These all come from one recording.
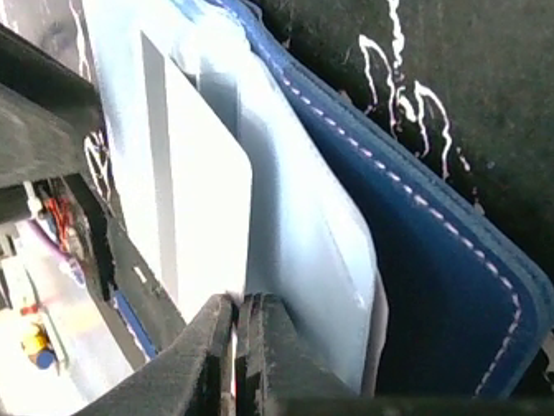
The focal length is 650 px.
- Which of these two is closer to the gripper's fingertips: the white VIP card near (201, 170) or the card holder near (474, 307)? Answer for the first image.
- the white VIP card
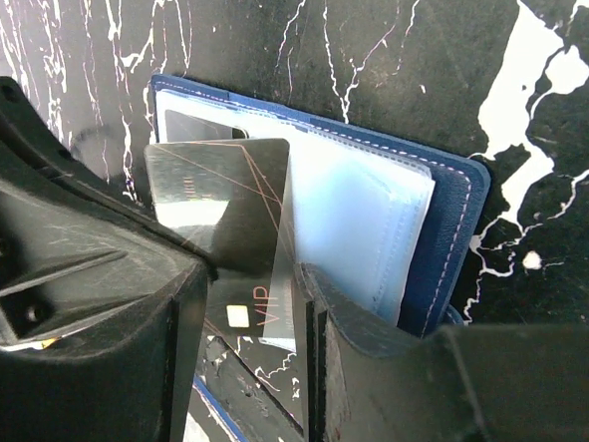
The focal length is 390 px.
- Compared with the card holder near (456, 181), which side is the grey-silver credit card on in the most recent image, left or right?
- left
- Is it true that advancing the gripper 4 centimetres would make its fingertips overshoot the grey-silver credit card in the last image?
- yes
